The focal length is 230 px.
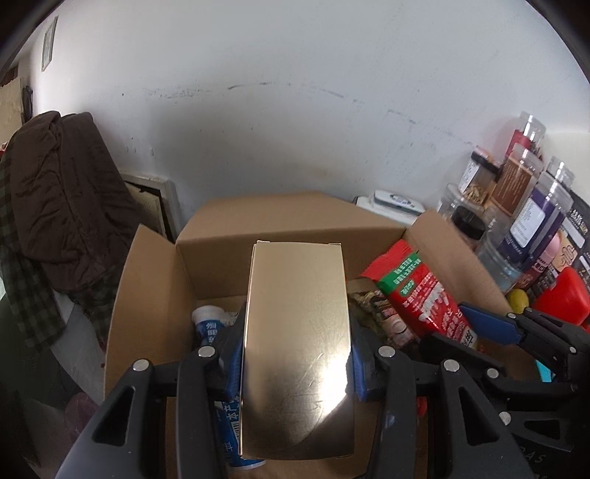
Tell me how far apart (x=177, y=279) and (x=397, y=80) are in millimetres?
407

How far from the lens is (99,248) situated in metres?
0.411

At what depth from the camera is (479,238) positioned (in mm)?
237

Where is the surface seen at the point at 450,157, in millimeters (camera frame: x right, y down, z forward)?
(277, -163, 306)

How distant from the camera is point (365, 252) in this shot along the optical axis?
0.234m

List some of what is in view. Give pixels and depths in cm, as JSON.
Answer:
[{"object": "gold box", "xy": [297, 346], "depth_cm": 8.5}, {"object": "red snack packet", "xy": [423, 299], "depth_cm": 11.4}, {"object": "blue-and-white packet", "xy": [210, 327], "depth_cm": 17.4}, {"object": "open cardboard carton", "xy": [288, 224], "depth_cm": 20.6}]

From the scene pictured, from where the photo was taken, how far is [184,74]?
0.351m

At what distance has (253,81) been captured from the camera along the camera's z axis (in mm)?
338

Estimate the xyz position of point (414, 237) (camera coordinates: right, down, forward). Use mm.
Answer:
(128, -13, 218)

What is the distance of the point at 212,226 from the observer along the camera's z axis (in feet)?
0.658

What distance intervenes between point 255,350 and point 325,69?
407mm

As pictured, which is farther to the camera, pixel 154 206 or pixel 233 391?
pixel 154 206

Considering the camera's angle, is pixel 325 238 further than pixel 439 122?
No

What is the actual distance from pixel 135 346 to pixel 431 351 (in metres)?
0.158

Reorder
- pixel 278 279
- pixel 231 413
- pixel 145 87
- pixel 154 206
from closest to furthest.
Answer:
pixel 278 279 < pixel 231 413 < pixel 145 87 < pixel 154 206

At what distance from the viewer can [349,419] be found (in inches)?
2.72

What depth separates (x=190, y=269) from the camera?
0.605 feet

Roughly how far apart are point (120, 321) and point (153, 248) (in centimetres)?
6.5
